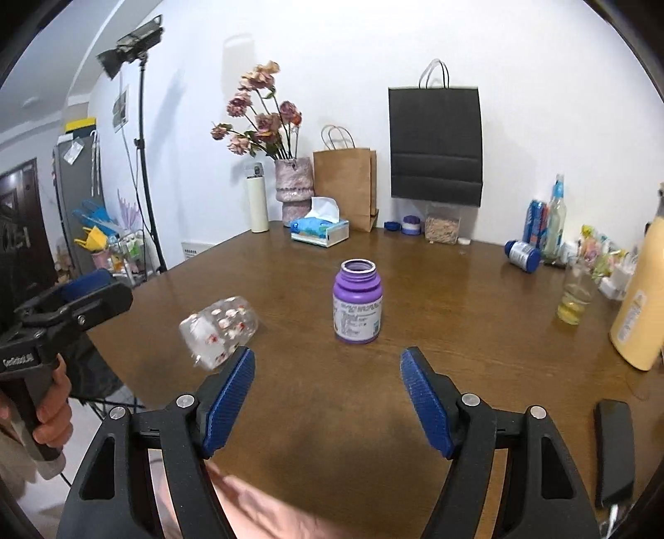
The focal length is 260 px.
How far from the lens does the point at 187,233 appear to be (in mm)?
1341

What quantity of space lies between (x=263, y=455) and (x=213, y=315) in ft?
0.575

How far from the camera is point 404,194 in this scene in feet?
2.135

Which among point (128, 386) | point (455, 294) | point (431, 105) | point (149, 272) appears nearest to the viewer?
point (128, 386)

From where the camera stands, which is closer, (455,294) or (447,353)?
(447,353)

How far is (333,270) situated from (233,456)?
41.2 cm

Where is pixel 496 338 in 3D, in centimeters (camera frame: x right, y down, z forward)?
(24.8, 8.4, 31.1)

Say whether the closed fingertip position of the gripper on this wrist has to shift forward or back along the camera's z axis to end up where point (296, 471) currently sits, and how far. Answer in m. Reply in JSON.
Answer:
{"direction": "forward", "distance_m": 0.049}

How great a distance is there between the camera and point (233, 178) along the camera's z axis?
103.0 cm

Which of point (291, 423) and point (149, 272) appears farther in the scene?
point (149, 272)

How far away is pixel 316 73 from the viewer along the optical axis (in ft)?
2.209

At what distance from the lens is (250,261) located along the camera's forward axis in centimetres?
60.5

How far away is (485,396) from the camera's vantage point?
0.748 feet

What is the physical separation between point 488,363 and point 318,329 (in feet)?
0.799

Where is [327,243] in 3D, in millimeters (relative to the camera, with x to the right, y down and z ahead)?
(-3, -102, 660)

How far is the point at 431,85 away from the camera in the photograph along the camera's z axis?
556mm

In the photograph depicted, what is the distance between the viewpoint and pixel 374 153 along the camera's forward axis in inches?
28.65

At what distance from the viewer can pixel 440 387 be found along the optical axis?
0.267 ft

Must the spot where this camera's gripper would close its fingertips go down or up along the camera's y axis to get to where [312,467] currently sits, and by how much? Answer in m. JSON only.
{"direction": "down", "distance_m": 0.127}

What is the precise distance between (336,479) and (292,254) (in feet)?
1.733

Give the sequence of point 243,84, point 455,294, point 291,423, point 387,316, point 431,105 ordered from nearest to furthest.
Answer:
point 291,423
point 387,316
point 455,294
point 431,105
point 243,84

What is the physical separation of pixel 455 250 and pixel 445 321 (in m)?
0.346

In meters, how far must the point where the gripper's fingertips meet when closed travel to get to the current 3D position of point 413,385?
0.048

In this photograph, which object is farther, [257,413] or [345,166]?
[345,166]

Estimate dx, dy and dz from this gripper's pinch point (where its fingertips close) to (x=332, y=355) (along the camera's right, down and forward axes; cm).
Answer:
(0.4, 5.6, 18.7)

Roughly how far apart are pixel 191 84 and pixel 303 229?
1.104 m

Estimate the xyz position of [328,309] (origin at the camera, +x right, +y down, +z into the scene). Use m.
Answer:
(0.000, 0.044, 0.409)
